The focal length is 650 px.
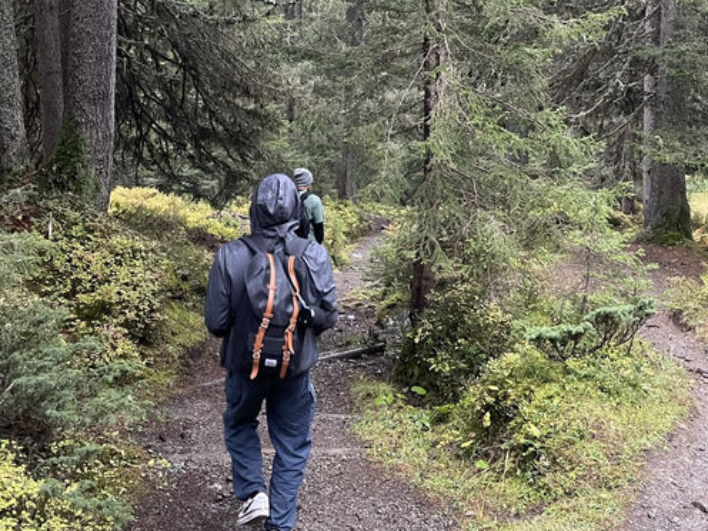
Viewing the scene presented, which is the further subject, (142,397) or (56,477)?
(142,397)

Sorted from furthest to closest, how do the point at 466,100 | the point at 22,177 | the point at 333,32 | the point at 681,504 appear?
1. the point at 333,32
2. the point at 22,177
3. the point at 466,100
4. the point at 681,504

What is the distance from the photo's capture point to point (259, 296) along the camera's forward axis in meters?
3.97

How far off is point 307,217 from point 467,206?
2240mm

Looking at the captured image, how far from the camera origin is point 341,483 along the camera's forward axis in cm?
523

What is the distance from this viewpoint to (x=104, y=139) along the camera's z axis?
27.8 ft

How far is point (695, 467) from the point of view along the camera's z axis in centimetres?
495

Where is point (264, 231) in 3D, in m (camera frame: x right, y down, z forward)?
(-0.56, -0.21, 4.14)

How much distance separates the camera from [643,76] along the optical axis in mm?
13826

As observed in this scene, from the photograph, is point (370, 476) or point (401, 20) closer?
point (370, 476)

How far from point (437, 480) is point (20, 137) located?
304 inches

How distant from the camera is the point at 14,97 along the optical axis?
30.6ft

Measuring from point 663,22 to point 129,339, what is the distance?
37.2ft

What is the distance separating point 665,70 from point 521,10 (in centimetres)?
678

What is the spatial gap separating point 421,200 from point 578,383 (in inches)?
98.0

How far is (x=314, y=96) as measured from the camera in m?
10.6

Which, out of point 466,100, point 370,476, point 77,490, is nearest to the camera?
point 77,490

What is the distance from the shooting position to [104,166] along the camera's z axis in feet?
28.2

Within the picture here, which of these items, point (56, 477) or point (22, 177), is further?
point (22, 177)

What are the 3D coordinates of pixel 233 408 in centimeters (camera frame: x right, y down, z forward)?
(-80, 96, 433)

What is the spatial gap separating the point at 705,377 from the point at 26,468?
6.39 m

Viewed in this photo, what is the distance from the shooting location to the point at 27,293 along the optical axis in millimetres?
5887

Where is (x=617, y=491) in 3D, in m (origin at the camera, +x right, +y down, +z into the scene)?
(1.90, 1.64, 4.56)
